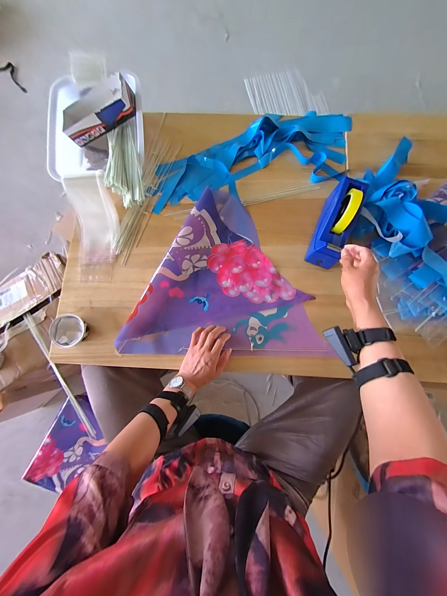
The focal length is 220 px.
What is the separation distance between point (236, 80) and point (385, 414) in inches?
80.00

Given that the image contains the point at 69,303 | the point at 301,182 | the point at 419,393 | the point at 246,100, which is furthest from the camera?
the point at 246,100

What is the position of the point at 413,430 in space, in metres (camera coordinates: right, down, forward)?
(0.244, 0.170, 0.277)

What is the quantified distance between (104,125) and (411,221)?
0.842 m

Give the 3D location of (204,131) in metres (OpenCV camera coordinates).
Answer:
(-0.062, -0.535, 0.692)

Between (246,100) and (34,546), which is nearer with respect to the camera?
(34,546)

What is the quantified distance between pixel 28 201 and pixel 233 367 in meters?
1.580

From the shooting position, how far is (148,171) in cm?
64.8

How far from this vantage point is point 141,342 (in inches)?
21.89

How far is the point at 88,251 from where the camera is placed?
61.7 cm

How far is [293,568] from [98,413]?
51.9cm

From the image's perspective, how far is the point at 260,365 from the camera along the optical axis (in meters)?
0.549

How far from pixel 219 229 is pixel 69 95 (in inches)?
23.51

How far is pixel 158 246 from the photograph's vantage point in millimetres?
608

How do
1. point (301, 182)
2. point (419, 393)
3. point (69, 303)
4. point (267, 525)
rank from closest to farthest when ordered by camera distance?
point (267, 525) → point (419, 393) → point (69, 303) → point (301, 182)

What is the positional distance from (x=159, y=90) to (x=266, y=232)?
1436 mm

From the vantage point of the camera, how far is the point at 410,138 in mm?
650

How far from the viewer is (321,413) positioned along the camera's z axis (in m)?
0.522

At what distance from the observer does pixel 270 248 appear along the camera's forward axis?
2.006 feet

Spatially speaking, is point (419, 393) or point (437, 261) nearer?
point (419, 393)

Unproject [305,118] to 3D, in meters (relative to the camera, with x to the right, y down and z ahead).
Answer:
(0.256, -0.562, 0.674)

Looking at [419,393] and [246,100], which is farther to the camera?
[246,100]

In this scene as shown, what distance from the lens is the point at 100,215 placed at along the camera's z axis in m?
0.593
